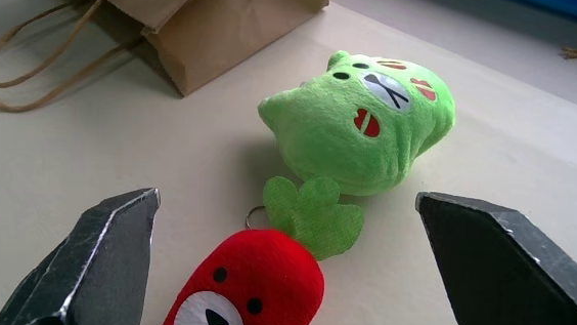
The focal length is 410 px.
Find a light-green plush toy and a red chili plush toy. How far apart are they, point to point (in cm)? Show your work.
Light-green plush toy: at (355, 126), depth ≈ 18.6 cm
Red chili plush toy: at (253, 295), depth ≈ 15.1 cm
Gap in the image plane ≈ 8.1 cm
Depth gap = 18.6 - 15.1 = 3.5 cm
Distance = √(gap in the image plane² + depth gap²) = √(8.1² + 3.5²) = 8.8 cm
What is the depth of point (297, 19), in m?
0.314
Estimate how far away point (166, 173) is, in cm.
22.4
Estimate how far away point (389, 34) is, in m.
0.307
